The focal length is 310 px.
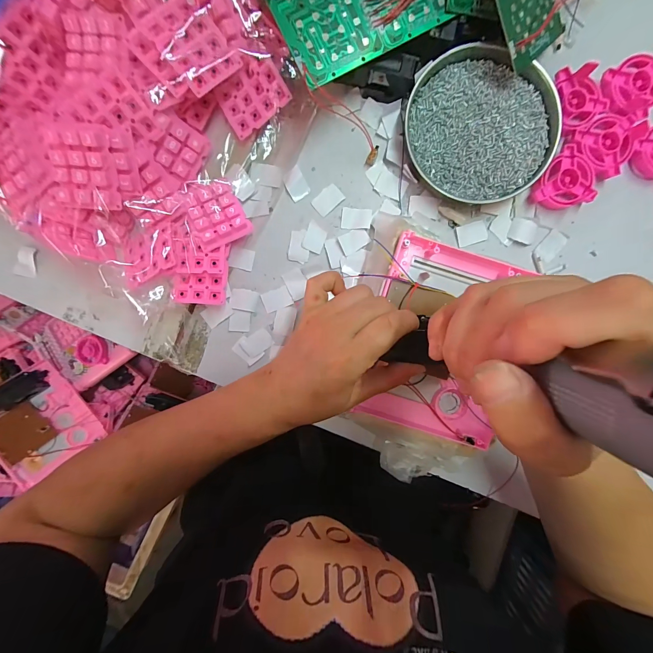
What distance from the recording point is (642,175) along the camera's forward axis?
29.1 centimetres

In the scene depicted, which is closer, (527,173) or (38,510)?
(38,510)

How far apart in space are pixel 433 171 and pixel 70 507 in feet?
1.34

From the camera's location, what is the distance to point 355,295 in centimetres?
23.0

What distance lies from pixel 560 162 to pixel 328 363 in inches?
11.48

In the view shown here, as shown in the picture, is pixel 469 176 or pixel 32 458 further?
pixel 32 458

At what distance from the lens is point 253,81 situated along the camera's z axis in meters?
0.27

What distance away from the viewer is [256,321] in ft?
1.02

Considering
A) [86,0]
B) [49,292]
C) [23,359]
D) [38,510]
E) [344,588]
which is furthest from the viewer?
[23,359]

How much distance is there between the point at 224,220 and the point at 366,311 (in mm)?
159

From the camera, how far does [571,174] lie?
286 mm

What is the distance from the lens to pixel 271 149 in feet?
0.96

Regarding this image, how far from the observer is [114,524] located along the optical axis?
23.8 cm

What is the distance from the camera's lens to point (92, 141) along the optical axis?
229mm

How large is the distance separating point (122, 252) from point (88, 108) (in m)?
0.11

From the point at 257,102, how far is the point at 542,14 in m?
0.25

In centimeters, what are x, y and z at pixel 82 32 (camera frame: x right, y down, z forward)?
(-18.7, -22.6, 23.5)

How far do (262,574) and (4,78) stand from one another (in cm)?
39.4

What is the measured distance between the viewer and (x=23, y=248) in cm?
30.4

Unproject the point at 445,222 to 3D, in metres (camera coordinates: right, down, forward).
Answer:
(0.117, -0.102, 0.302)

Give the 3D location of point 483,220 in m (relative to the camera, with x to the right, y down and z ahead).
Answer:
(0.155, -0.105, 0.303)

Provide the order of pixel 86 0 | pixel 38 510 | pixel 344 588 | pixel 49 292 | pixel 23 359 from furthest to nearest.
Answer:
pixel 23 359 > pixel 49 292 > pixel 86 0 > pixel 38 510 > pixel 344 588

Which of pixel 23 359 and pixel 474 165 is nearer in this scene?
pixel 474 165
